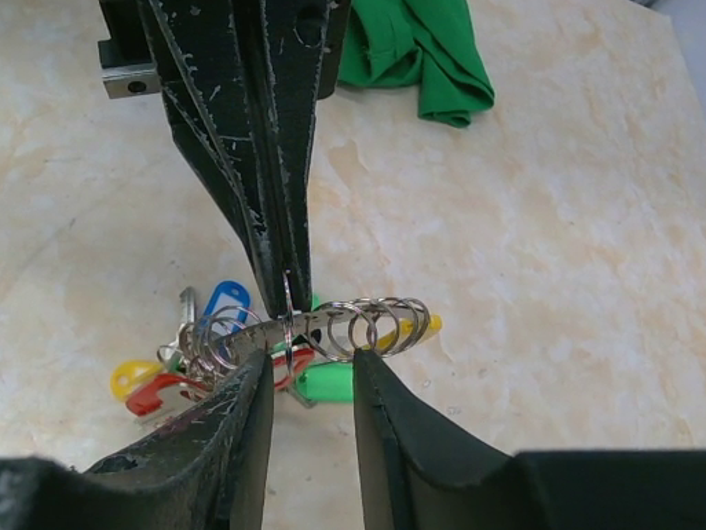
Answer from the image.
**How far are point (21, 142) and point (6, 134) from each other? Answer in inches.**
0.4in

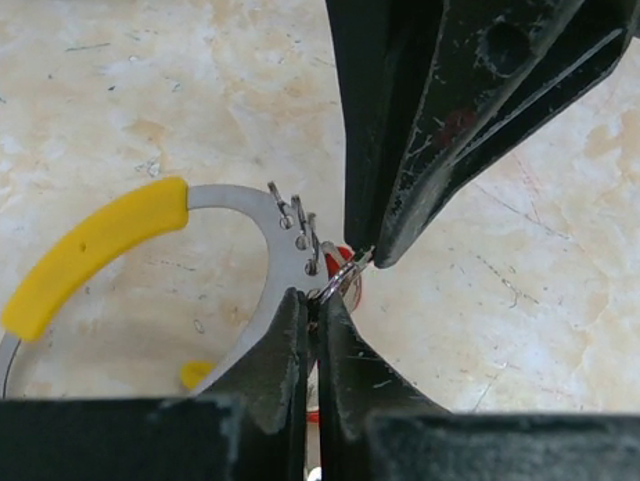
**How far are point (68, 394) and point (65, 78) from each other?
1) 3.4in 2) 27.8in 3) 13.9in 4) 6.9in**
4

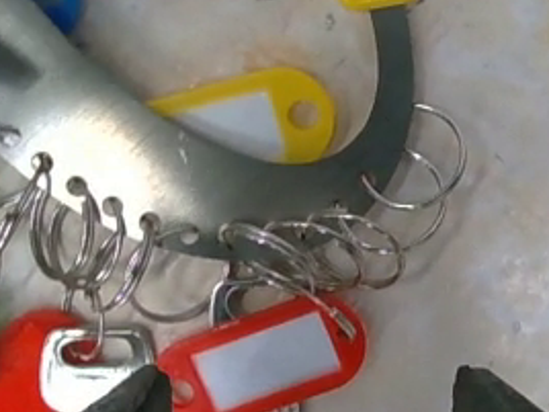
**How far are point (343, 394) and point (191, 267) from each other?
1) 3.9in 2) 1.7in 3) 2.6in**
2

